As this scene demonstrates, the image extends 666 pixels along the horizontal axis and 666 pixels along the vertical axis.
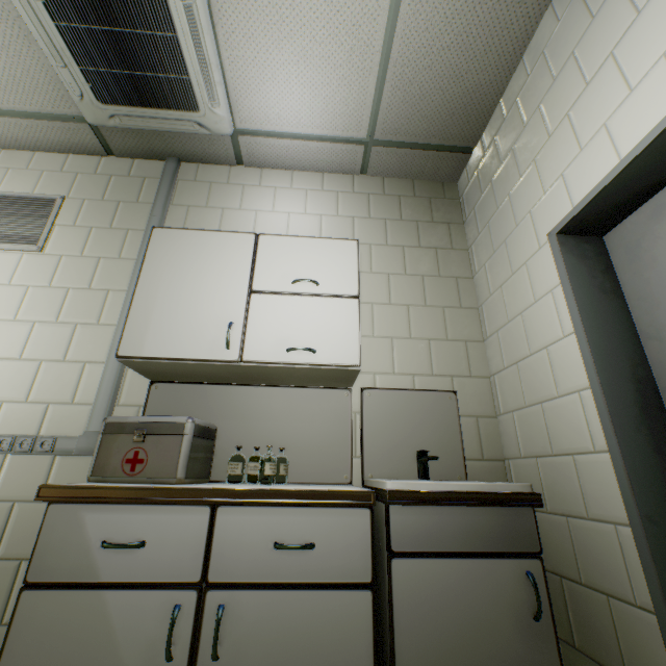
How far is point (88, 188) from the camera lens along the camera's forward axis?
98.7 inches

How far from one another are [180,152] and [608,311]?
9.69 ft

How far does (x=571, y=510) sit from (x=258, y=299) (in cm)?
176

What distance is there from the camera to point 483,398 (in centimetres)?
209

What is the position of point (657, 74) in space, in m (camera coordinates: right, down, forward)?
(1.13, -0.90, 1.16)

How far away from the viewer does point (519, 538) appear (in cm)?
129

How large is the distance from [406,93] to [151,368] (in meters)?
2.29

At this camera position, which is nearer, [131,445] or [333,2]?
[131,445]

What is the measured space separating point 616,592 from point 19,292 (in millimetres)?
3420

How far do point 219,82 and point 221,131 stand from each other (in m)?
0.32

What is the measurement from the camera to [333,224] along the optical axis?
8.34 feet

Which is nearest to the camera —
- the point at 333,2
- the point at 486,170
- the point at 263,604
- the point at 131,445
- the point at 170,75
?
the point at 263,604

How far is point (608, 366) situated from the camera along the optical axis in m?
1.35

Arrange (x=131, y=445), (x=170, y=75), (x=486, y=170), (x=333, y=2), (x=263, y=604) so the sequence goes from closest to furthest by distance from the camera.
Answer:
1. (x=263, y=604)
2. (x=131, y=445)
3. (x=333, y=2)
4. (x=170, y=75)
5. (x=486, y=170)

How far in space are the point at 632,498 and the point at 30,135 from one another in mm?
4110

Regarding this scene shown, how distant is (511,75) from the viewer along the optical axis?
2.05 m

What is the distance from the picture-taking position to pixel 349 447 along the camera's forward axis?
192 cm

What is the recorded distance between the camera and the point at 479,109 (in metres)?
2.25

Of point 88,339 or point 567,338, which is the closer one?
point 567,338

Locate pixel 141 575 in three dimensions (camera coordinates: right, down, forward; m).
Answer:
(-0.67, 0.84, 1.16)

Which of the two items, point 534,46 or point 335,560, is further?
point 534,46

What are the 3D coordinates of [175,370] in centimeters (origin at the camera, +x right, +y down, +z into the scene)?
(-85, 20, 179)

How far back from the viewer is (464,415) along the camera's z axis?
2041 mm
